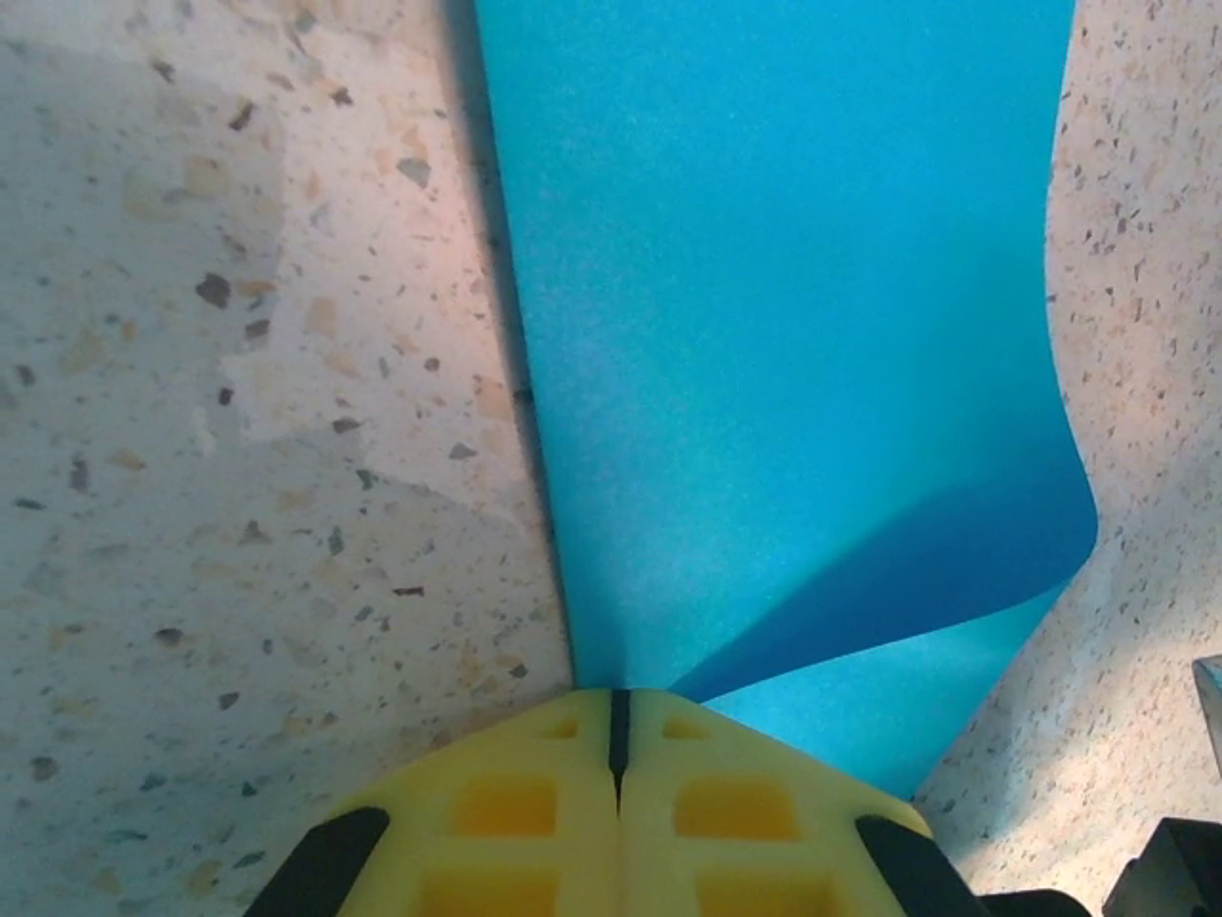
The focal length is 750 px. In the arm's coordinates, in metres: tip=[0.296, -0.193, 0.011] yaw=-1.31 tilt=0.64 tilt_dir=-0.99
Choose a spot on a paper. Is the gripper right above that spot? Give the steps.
Paper: at (764, 287)
Going straight down, the gripper lands at: (608, 719)
Offset right in the picture ~ 0.021 m
Offset up in the picture ~ 0.053 m
Picture right, in the arm's axes = (cos(yaw), sin(yaw)) = (cos(-1.31), sin(-1.31)) = (0.258, -0.966)
Picture up, in the arm's axes = (-sin(yaw), cos(yaw)) = (0.966, 0.258)
Move = offset right * picture right + offset up * picture up = 0.021 * (0.258, -0.966) + 0.053 * (0.966, 0.258) = (0.057, -0.007) m
New position = tip + move = (0.296, -0.193) + (0.057, -0.007) = (0.353, -0.200) m
Length of the move = sqrt(0.057**2 + (-0.007)**2) = 0.057 m
Lined up (within 0.02 m)? 0.057 >= 0.02, so no
